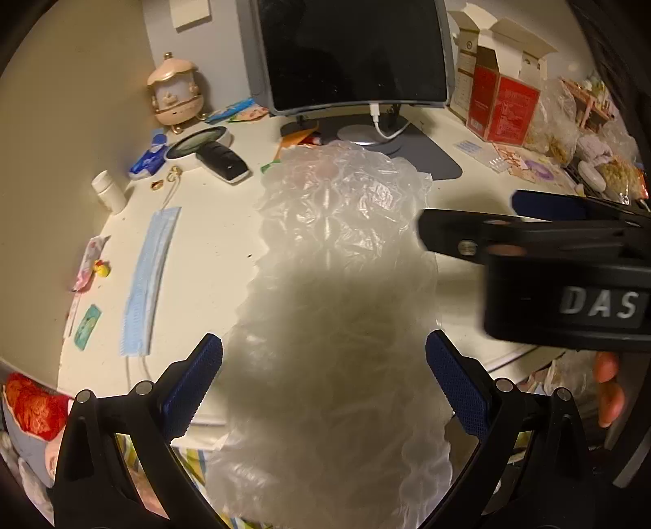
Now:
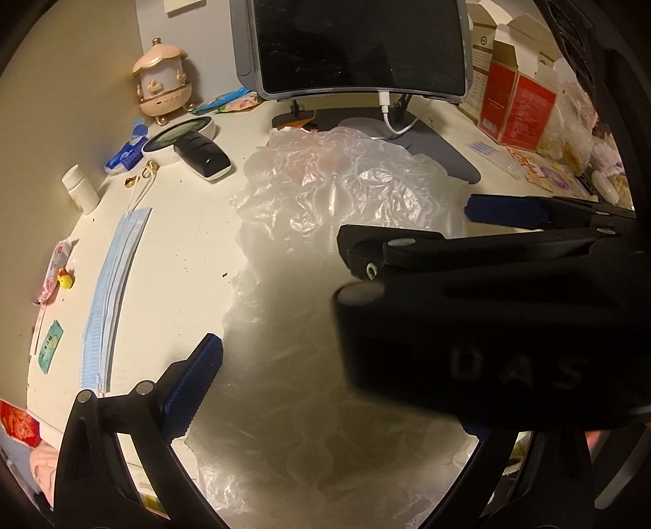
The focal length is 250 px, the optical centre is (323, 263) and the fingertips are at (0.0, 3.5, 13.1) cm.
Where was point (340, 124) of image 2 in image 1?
[338, 135]
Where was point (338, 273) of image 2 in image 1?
[335, 257]
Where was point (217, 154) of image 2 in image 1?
[237, 161]
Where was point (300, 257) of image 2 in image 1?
[305, 243]
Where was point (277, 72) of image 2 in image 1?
[285, 93]
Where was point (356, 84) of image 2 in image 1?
[350, 99]
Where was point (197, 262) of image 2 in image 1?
[227, 247]
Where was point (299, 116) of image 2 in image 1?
[304, 126]
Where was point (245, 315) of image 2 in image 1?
[267, 295]
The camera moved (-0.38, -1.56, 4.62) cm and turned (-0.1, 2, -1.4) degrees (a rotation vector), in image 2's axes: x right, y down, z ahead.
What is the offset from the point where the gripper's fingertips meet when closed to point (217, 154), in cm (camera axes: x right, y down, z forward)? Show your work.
Same point in image 1: (237, 161)
Lens distortion: too large to triangulate
Depth by eye: about 20.0 cm
Right of the camera: about -9.7 cm
Down from the camera: about -10.1 cm
From the fingertips = (right, down, depth) - fingertips = (-9.7, -10.1, 20.0) - (0.0, 3.5, 13.1) = (-9.7, -13.6, 6.9) cm
Is that point where the fingertips would close? no
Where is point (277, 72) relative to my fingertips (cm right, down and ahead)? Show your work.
Same point in image 1: (285, 93)
Lens distortion: too large to triangulate
Depth by eye: about 15.8 cm
Right of the camera: about -3.7 cm
Down from the camera: about -15.6 cm
From the fingertips = (right, down, depth) - fingertips = (-3.7, -15.6, 15.8) - (0.0, 3.5, 13.1) = (-3.7, -19.1, 2.7) cm
Is that point where the fingertips would close? no
